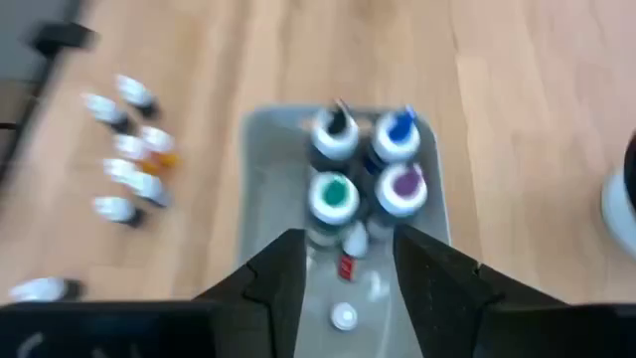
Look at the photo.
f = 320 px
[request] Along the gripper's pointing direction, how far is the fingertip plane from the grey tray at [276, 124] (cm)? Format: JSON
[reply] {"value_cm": 14.1}
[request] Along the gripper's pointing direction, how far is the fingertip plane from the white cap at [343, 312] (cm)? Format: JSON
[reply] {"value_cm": 7.7}
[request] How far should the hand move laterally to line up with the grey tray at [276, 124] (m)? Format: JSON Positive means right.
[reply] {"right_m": -0.042}
